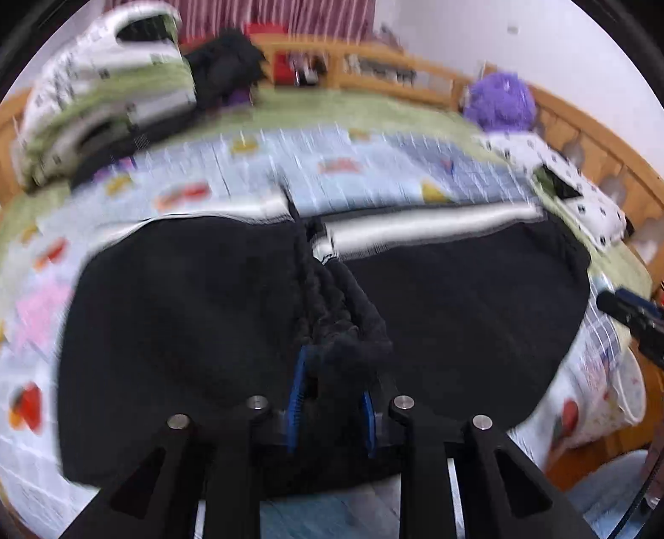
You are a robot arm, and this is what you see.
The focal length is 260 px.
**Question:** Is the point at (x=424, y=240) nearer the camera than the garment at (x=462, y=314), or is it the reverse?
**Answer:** the garment at (x=462, y=314)

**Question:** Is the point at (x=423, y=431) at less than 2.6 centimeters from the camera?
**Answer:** no

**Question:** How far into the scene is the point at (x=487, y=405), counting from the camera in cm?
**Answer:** 16 centimeters

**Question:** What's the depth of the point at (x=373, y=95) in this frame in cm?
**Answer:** 93 centimeters

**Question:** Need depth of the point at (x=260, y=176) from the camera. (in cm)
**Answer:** 36 centimeters

